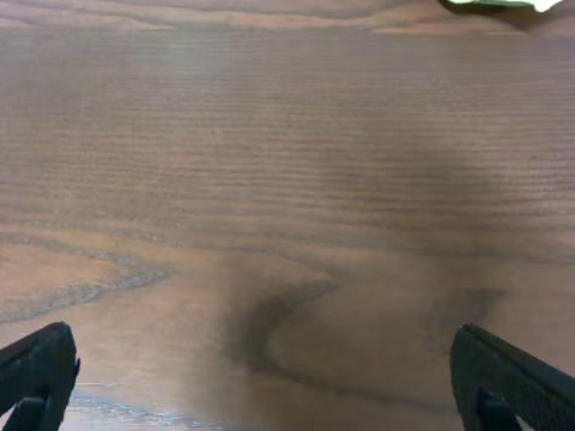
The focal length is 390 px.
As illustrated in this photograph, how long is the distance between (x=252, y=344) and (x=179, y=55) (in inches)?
7.59

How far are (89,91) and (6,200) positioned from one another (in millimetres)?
85

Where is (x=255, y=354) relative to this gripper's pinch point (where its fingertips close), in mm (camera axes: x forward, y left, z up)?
(78, 7, -28)

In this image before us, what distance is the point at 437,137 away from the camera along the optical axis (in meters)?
0.23

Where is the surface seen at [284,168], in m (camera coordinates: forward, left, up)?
(0.217, 0.002, 0.026)

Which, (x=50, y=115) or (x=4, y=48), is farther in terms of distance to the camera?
(x=4, y=48)

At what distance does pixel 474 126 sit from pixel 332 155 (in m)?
0.09

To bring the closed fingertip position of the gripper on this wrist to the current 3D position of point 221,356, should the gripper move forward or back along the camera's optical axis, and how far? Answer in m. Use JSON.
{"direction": "forward", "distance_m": 0.077}

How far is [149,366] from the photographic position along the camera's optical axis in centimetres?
16.8

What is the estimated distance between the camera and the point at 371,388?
169 millimetres

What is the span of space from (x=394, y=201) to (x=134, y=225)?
138 mm

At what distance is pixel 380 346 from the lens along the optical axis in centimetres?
17.7

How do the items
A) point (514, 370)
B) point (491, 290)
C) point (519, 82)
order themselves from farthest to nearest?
1. point (519, 82)
2. point (491, 290)
3. point (514, 370)

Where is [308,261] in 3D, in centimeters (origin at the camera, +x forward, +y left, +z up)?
(19.3, -1.0, -2.3)

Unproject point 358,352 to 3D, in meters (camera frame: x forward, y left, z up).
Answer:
(0.175, -0.031, -0.061)

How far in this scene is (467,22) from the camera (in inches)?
10.79

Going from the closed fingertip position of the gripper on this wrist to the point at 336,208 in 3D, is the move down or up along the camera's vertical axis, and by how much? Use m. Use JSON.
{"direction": "up", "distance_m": 0.038}

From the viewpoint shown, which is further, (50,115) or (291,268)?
(50,115)

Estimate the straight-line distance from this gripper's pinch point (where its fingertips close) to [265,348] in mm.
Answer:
83

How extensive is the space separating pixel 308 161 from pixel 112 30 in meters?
0.17

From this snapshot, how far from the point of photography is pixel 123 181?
21.0 cm

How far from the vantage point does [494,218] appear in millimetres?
208

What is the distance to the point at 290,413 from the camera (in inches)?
6.42

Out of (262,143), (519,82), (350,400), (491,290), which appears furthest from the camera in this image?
(519,82)

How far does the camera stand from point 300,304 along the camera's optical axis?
0.603 ft

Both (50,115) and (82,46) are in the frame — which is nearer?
(50,115)

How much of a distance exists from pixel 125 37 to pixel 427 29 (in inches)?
8.20
